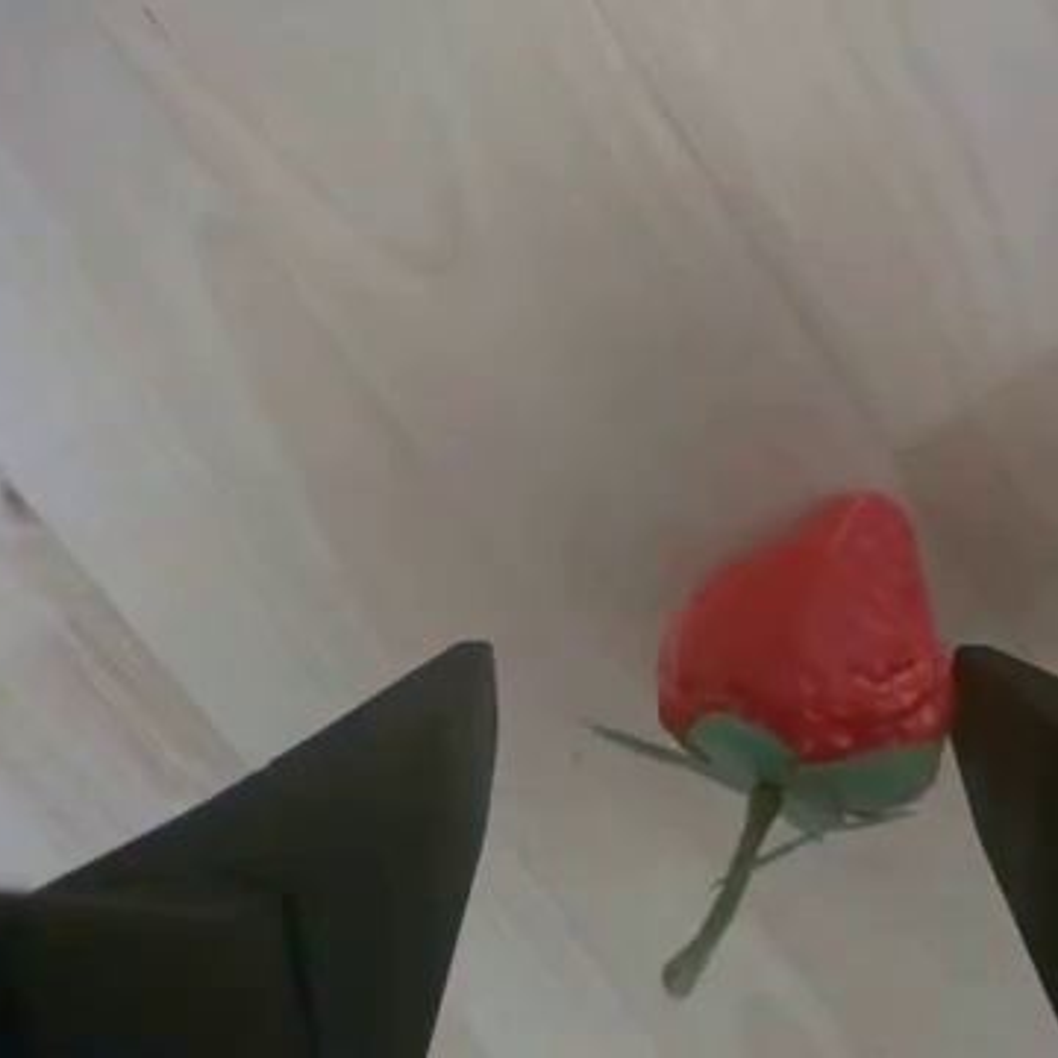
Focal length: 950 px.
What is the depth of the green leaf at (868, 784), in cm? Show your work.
Real size ≈ 1.5 cm
Opposite edges: (794, 800), (934, 770)
Size in the image = √((934 − 794)² + (800 − 770)²) = 143 px
Distance = focal length × real size / size in the image = 950 × 1.5 / 143 = 10.0 cm
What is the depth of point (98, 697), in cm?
12.8
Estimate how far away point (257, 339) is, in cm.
11.4
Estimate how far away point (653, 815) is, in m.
0.125
